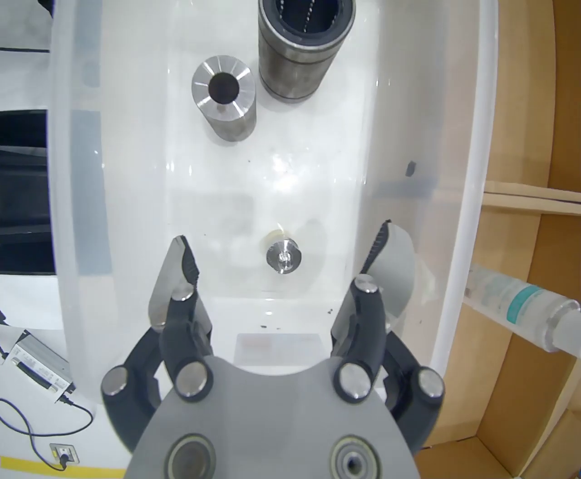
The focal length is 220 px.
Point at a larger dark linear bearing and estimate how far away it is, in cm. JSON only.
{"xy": [302, 46], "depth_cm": 10.9}
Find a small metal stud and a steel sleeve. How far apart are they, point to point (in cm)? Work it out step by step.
Small metal stud: at (283, 258), depth: about 15.0 cm
Steel sleeve: at (225, 97), depth: about 13.3 cm
Gap in the image plane: about 10.8 cm
Depth gap = 15.0 - 13.3 = 1.7 cm
Straight-line distance = sqrt(gap in the image plane^2 + depth gap^2) = sqrt(10.8^2 + 1.7^2) = 10.9 cm
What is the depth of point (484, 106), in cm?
9.6
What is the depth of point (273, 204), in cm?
19.0
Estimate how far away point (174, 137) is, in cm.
17.2
